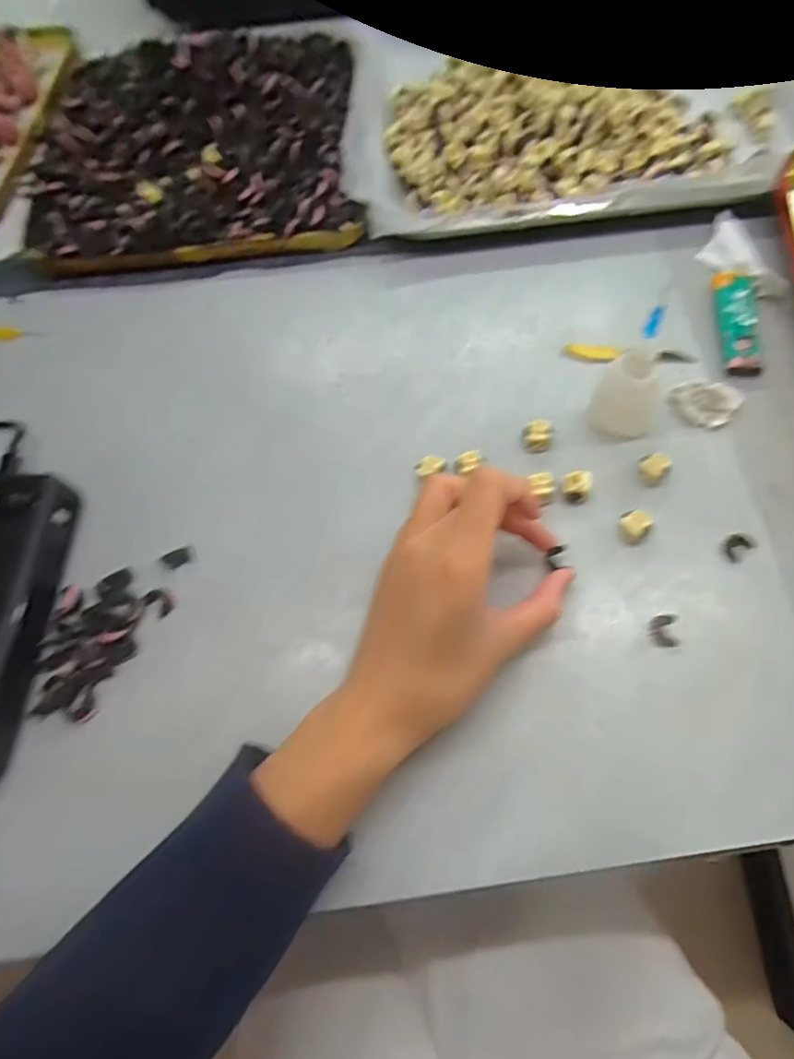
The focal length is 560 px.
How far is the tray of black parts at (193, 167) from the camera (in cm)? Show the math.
Endpoints: (28, 210), (363, 208)
Real size ≈ 24.9 cm
Size in pixels = sqrt((363 - 28)^2 + (210 - 208)^2) = 335 px
Depth = focal length * real size / size in pixels = 560 * 24.9 / 335 = 41.6 cm
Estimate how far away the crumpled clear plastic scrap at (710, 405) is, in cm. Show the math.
Endpoints: (667, 398), (743, 403)
Real size ≈ 4.5 cm
Size in pixels = sqrt((743 - 667)^2 + (403 - 398)^2) = 76 px
Depth = focal length * real size / size in pixels = 560 * 4.5 / 76 = 33.2 cm
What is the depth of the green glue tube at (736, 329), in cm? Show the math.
Endpoints: (732, 272), (742, 376)
Real size ≈ 6.7 cm
Size in pixels = sqrt((742 - 732)^2 + (376 - 272)^2) = 104 px
Depth = focal length * real size / size in pixels = 560 * 6.7 / 104 = 36.1 cm
